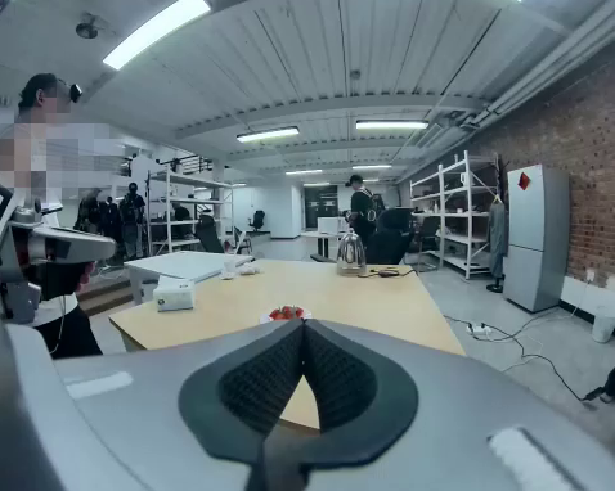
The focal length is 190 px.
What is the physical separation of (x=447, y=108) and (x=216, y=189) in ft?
16.118

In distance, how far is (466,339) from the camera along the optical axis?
1.329m

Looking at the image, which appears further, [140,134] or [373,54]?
[140,134]

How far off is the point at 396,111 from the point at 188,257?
362.3cm

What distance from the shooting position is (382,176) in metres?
4.828

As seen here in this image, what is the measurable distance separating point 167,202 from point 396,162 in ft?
17.361

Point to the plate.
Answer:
(273, 316)

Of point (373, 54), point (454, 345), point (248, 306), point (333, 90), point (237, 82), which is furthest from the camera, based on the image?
point (333, 90)

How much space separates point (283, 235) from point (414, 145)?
4.063 m

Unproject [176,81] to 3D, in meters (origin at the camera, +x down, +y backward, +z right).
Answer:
(-2.064, -1.696, -1.699)

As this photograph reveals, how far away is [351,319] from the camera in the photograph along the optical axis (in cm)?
56.0

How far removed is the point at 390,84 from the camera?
2025 mm

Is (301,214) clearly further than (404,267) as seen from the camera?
Yes

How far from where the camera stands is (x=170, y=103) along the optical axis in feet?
6.973

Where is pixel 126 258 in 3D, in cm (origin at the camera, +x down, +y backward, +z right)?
(34.6, -298.1, -349.2)

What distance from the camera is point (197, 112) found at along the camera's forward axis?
2549mm

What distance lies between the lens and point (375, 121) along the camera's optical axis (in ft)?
8.402

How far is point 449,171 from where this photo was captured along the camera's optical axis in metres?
2.863
